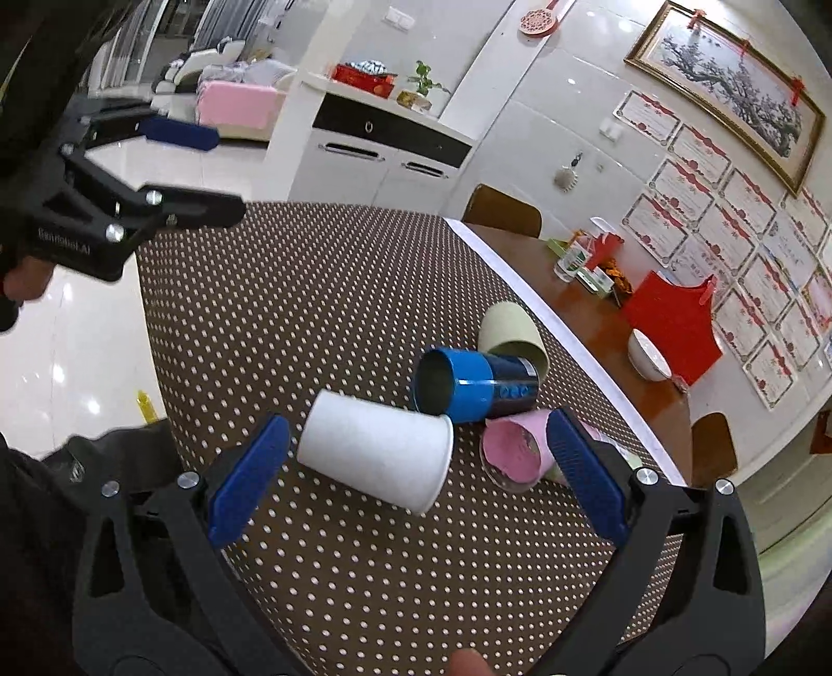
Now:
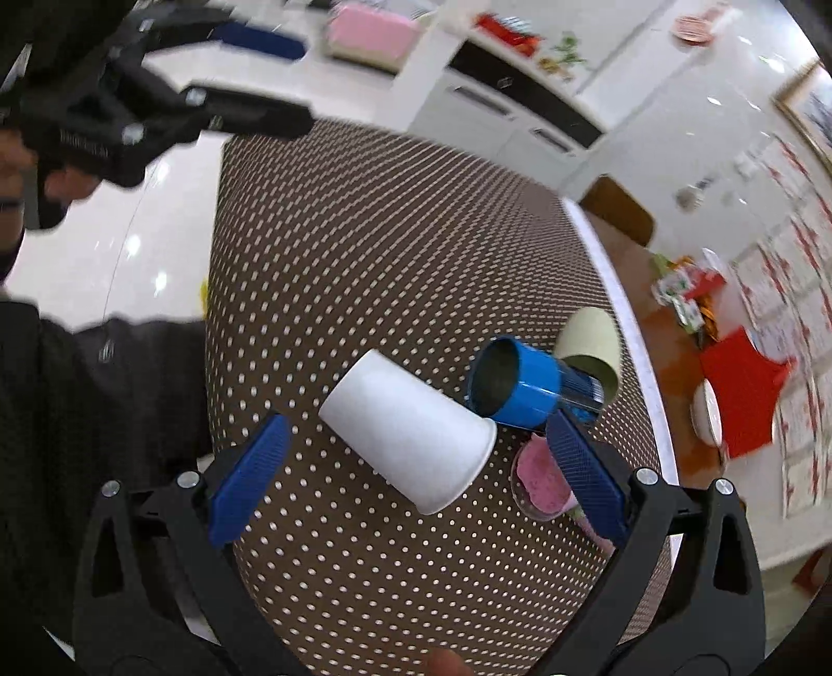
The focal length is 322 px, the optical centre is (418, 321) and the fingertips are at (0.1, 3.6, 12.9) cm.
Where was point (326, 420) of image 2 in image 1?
[305, 463]
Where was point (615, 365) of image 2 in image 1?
[538, 341]
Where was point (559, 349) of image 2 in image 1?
[482, 344]
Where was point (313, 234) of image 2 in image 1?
[239, 310]
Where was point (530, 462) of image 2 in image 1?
[494, 446]
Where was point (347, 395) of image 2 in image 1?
[315, 432]
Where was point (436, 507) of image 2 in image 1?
[423, 505]
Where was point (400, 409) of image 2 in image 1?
[366, 433]
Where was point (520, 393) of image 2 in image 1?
[462, 390]
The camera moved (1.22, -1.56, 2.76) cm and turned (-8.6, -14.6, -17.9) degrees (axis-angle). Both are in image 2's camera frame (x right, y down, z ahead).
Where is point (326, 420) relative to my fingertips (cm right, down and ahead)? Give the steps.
Same point in image 1: (305, 463)
Lens distortion: too large to triangulate
Depth by eye ≈ 17.4 cm
Right of the camera ≈ -5.3 cm
Down from the camera ≈ 5.7 cm
From the fingertips = (right, down, depth) - fingertips = (-5.3, 5.7, 17.4) - (0.1, 3.6, 12.9) = (-5.4, 2.1, 4.5) cm
If I closed now, would that point be between the fingertips? no
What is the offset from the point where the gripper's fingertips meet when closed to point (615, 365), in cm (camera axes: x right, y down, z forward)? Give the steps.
Same point in image 1: (538, 341)
Lens distortion: too large to triangulate
Depth by eye ≈ 25.3 cm
Right of the camera ≈ 18.1 cm
Down from the camera ≈ 4.1 cm
From the fingertips = (right, down, depth) - fingertips = (18.1, 4.1, 25.3) - (0.1, 3.6, 12.9) = (18.0, 0.5, 12.4) cm
If I closed now, would that point be between the fingertips? no
